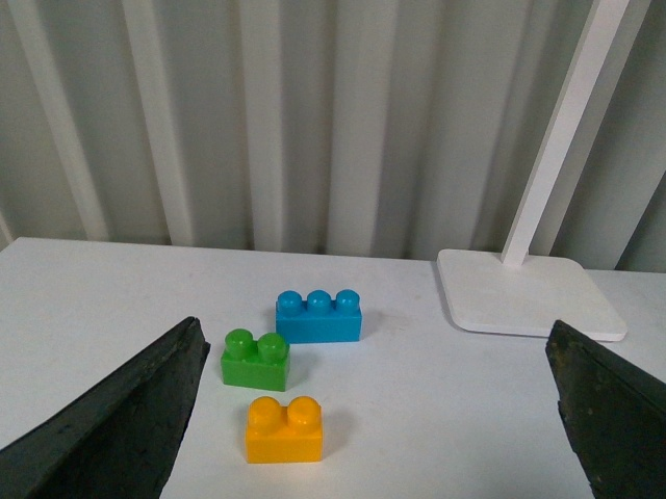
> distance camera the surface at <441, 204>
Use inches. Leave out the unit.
25.3
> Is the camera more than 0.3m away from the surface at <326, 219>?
yes
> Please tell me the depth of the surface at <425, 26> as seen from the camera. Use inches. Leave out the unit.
21.1
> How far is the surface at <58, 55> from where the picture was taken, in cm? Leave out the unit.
54.7
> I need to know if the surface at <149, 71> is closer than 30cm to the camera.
no
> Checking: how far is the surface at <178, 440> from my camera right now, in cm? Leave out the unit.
8.8
